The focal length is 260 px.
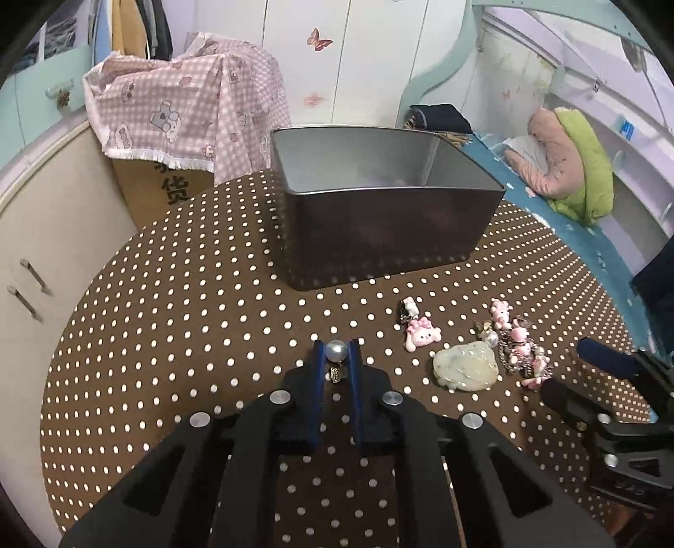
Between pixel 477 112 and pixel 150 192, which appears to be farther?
pixel 477 112

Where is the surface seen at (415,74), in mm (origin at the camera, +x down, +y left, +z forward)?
(-1165, -431, 1068)

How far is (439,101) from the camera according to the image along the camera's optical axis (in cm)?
119.9

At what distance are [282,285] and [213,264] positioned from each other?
5.3 centimetres

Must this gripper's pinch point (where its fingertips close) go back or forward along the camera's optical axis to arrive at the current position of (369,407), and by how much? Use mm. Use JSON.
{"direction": "back", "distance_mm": 55}

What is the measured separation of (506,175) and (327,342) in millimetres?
1408

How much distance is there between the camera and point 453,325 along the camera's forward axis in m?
0.15

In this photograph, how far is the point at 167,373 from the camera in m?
0.11

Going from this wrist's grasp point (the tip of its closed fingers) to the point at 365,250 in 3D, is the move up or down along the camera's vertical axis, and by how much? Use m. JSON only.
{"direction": "up", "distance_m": 0.053}

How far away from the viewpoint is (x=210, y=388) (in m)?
0.12

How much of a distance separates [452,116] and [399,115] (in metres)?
0.32

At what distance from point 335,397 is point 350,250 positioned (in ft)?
0.26

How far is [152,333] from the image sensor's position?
0.13 meters

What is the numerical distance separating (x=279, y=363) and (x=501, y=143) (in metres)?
1.71

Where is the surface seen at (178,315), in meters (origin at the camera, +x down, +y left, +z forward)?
(0.020, 0.098, 0.138)

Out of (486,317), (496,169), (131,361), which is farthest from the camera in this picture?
(496,169)

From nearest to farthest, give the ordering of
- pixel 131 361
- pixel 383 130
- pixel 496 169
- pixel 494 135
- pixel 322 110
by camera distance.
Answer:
pixel 131 361 < pixel 383 130 < pixel 496 169 < pixel 322 110 < pixel 494 135

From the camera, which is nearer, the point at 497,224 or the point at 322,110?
the point at 497,224

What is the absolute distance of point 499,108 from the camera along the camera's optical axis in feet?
3.96

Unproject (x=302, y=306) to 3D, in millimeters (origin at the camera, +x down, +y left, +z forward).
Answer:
(14, 21, 152)

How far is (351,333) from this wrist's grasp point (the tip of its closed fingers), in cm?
1.7

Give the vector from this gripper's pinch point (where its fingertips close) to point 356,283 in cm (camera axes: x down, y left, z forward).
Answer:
(-3.4, -1.2, 3.6)

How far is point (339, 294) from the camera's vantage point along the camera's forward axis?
0.16 m

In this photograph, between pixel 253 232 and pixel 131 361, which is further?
pixel 253 232

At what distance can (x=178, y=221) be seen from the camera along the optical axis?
0.19m

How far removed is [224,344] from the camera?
0.13m

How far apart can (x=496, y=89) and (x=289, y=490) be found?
197.5 cm
